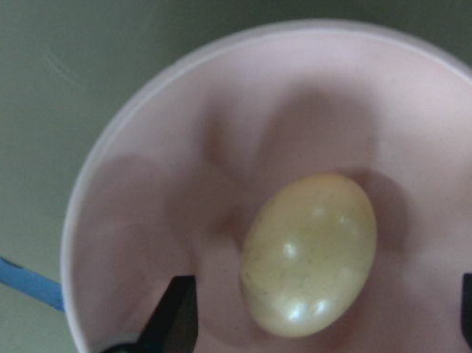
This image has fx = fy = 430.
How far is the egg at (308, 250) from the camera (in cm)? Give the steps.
Physical size ≈ 5.9 cm
Edges: (268, 332), (346, 177)
Size in the image = √((346 - 268)² + (332 - 177)²) = 174 px
Depth = focal length × physical size / size in the image = 430 × 5.9 / 174 = 14.6 cm
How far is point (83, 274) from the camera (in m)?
0.115
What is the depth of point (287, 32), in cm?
10.5
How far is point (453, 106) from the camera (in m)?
0.125
